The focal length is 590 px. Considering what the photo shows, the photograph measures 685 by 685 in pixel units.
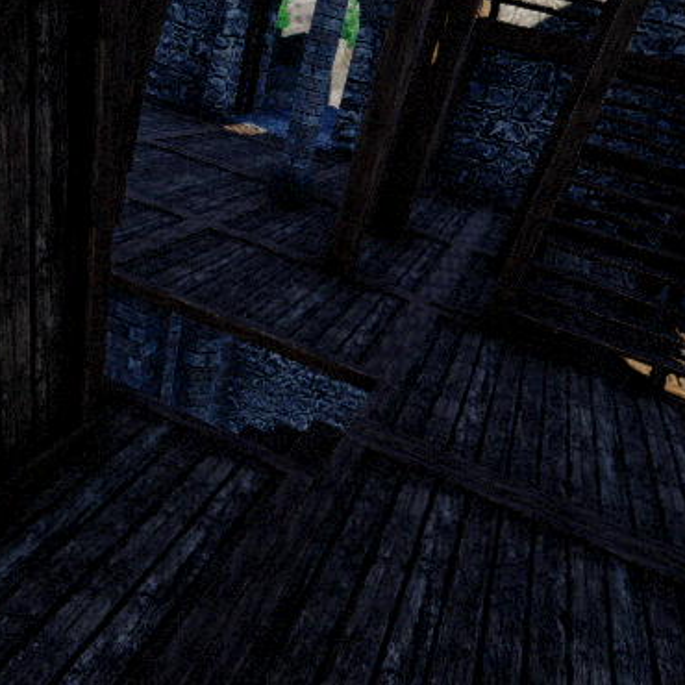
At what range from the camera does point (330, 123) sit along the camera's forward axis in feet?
60.1

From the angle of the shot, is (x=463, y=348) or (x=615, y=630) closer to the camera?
(x=615, y=630)

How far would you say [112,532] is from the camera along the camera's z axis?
2.97 m

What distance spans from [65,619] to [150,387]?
13.7 ft

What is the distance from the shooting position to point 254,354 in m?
16.7

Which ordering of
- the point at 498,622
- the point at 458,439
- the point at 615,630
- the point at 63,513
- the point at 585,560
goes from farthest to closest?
the point at 458,439
the point at 585,560
the point at 615,630
the point at 498,622
the point at 63,513

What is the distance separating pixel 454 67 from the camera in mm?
8168

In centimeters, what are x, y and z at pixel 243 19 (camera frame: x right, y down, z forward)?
(-234, -724, 1386)

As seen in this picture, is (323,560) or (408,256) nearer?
(323,560)

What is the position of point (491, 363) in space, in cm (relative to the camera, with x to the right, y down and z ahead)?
(145, 24, 618)

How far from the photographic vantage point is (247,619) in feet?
8.94

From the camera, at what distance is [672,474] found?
5187 millimetres

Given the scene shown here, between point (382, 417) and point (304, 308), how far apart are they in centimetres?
186

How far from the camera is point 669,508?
4.72 meters

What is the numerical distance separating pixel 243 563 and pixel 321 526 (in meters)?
0.60

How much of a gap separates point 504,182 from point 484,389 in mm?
8770

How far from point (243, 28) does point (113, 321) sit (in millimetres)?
10602

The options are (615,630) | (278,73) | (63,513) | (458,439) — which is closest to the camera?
(63,513)

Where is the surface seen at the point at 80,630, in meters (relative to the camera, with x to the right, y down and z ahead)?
(-1.18, 1.30, 2.45)

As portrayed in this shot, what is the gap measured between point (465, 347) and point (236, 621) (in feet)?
14.0

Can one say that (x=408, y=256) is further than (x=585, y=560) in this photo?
Yes

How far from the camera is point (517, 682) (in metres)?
2.92

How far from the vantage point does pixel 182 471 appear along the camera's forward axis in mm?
3535
